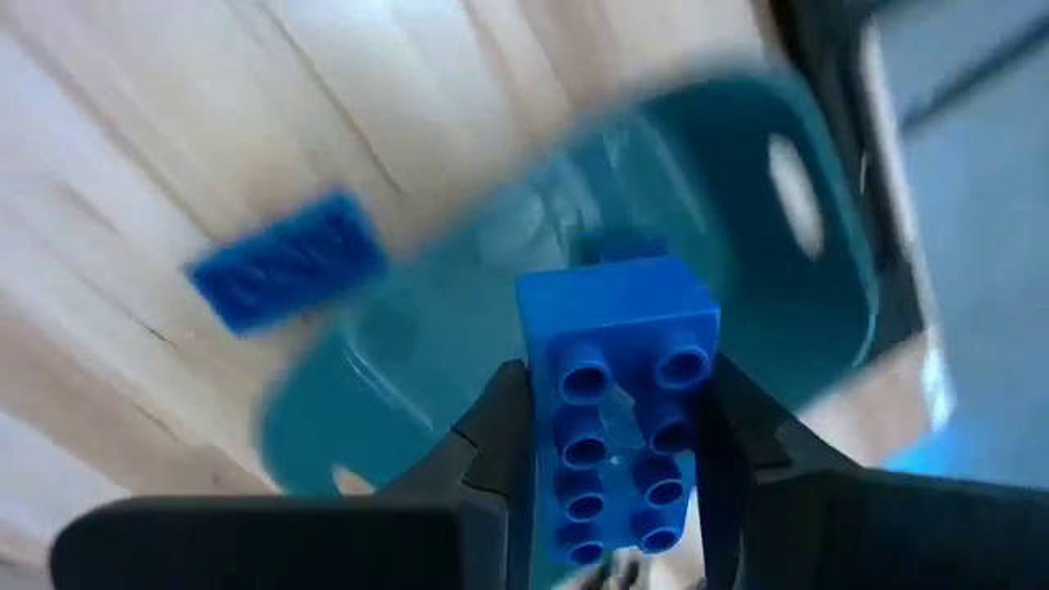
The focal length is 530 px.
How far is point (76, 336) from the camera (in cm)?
20.7
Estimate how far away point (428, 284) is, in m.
0.23
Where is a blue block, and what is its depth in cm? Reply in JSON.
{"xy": [617, 402], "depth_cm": 9.2}
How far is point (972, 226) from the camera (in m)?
0.29
